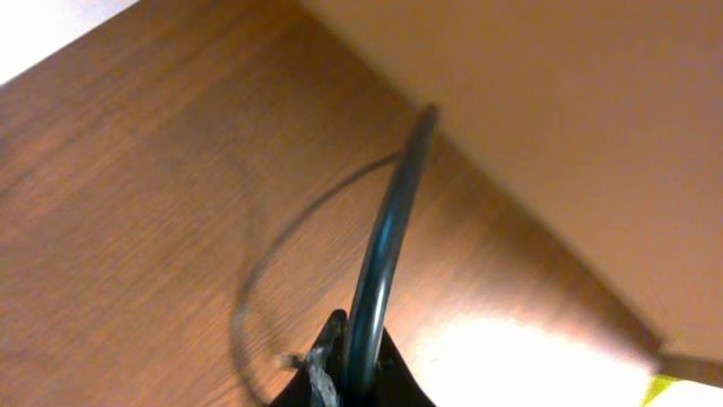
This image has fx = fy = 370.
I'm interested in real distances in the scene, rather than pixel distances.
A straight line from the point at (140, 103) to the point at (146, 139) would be 0.047 metres long.
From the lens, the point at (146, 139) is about 0.424 metres away.
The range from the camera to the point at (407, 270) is 0.443 metres.
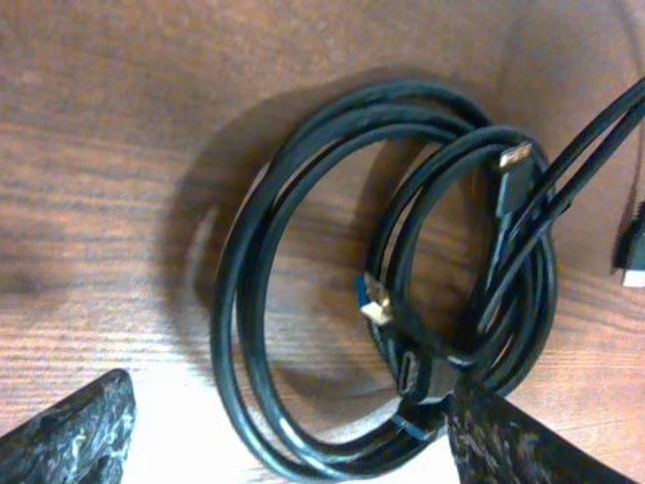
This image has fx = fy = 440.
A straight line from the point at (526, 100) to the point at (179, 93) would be 0.156 metres long.
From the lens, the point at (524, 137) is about 0.170 metres away.
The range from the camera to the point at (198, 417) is 0.135 metres.
